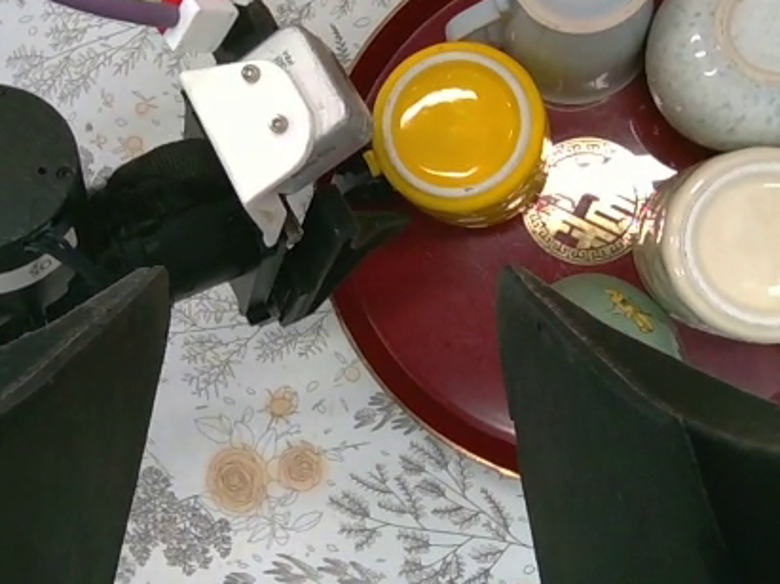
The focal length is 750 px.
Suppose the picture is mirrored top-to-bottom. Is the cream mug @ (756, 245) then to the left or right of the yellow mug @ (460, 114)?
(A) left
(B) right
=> B
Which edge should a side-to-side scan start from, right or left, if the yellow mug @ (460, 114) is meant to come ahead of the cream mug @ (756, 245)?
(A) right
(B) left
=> B
